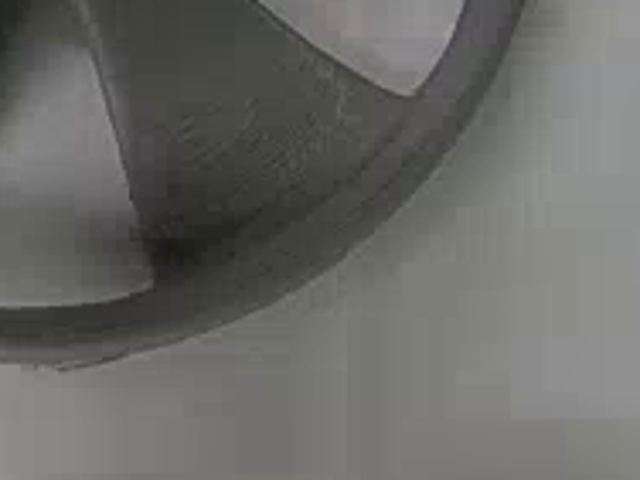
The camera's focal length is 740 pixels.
pixel of the wheel ... (222, 131)
the spot at (611, 45) z distance from camera ... 27.4 centimeters.
